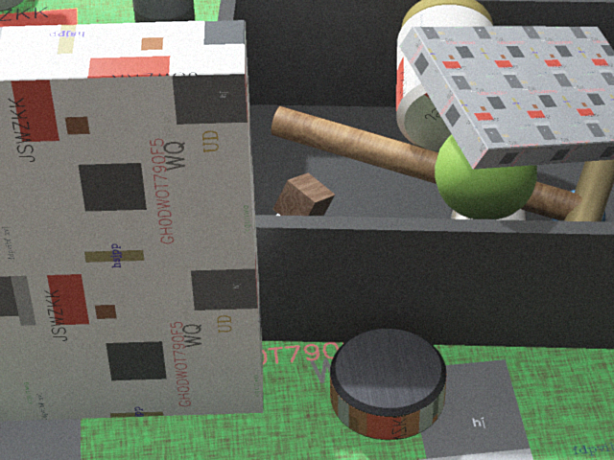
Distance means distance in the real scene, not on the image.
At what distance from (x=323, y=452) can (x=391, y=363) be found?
8.1cm

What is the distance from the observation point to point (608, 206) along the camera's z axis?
129.2 centimetres

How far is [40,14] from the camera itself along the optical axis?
1512mm

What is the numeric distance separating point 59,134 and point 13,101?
0.037 m

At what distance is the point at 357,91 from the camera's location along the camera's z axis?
54.45 inches

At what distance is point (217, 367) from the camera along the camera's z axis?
3.615 feet

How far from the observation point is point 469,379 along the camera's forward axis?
1159 millimetres

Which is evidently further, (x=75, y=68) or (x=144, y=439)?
(x=144, y=439)

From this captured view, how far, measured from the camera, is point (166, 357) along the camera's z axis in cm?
109.4

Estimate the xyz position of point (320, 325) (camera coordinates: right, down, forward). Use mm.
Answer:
(11, 73, 1176)

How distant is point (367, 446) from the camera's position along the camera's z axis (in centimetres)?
111.4

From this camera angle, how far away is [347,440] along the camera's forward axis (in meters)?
1.118

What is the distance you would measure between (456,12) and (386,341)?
281mm

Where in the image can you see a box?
(519, 91)

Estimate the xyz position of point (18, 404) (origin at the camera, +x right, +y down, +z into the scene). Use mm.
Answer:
(-210, 127, 1124)

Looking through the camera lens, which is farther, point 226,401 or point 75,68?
point 226,401

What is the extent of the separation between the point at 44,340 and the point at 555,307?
14.80 inches
